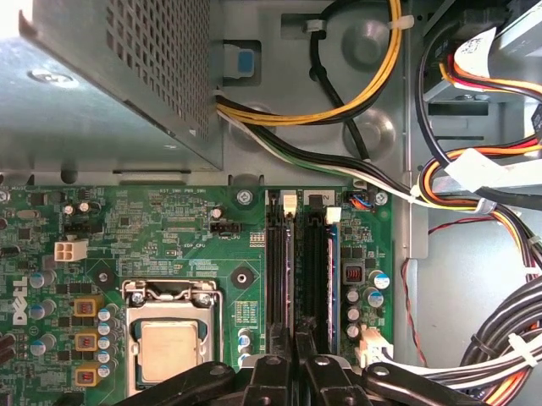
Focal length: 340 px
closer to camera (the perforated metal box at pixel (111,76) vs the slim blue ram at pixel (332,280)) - The perforated metal box
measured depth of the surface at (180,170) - 7.3 inches
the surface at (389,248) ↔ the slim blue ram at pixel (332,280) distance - 1.6 inches
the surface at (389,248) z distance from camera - 7.0 inches
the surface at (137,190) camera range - 7.1 inches
